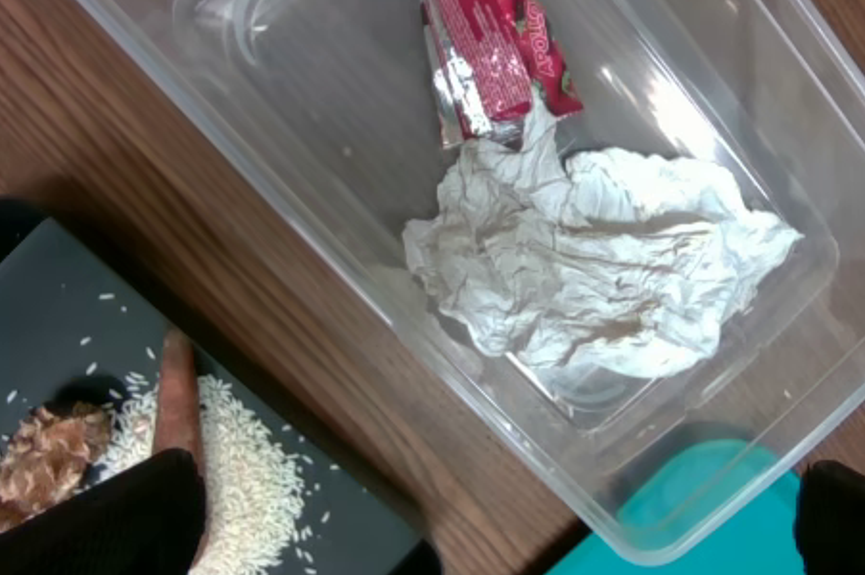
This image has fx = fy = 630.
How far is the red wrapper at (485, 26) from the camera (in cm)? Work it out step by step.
Actual size ≈ 5.3 cm
Endpoints: (428, 36), (545, 16)
Apparent size = √((545 - 428)² + (36 - 16)²) = 119 px
Depth = focal length × actual size / apparent size = 630 × 5.3 / 119 = 28.1 cm
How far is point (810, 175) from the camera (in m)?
0.327
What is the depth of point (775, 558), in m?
0.365
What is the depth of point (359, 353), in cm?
32.1
